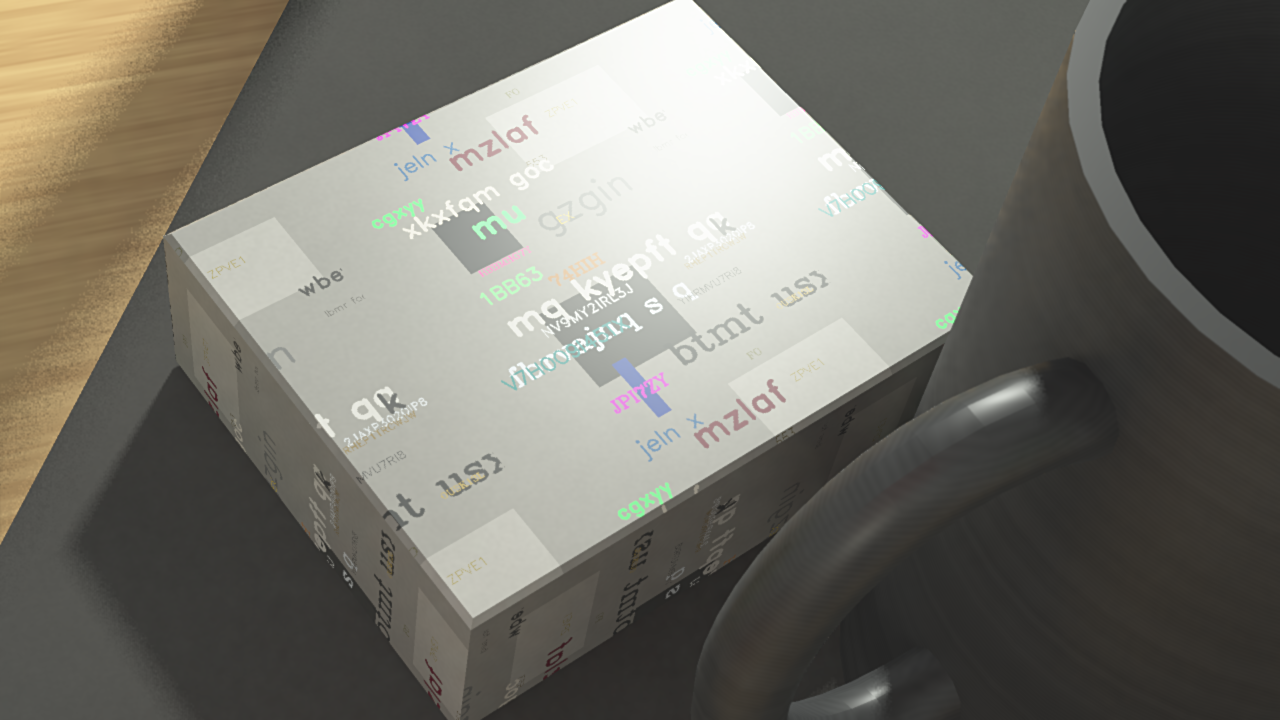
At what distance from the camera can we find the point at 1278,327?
0.255 metres

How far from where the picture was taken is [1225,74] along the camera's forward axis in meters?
0.222

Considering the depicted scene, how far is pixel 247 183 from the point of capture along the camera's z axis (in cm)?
29.8

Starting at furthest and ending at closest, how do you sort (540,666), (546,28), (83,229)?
1. (546,28)
2. (83,229)
3. (540,666)

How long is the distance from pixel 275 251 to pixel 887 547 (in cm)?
10.7

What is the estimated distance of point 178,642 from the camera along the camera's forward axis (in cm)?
25.3

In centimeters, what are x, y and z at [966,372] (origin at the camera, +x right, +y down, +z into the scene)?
(3.4, 0.1, 21.2)

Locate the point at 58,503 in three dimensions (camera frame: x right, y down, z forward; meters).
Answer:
(-0.076, 0.019, 0.262)

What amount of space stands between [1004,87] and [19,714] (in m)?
0.183

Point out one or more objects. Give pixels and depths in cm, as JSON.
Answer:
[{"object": "box", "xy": [562, 344], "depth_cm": 25.2}]

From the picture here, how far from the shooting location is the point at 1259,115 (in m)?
0.228

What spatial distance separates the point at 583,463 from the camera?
9.53 inches

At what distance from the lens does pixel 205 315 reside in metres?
0.256

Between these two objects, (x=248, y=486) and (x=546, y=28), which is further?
(x=546, y=28)

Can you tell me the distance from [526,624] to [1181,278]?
9.6 centimetres

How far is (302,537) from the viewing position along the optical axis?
10.39 inches

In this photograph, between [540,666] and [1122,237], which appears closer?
[1122,237]

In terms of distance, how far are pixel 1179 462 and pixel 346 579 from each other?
11.8 cm
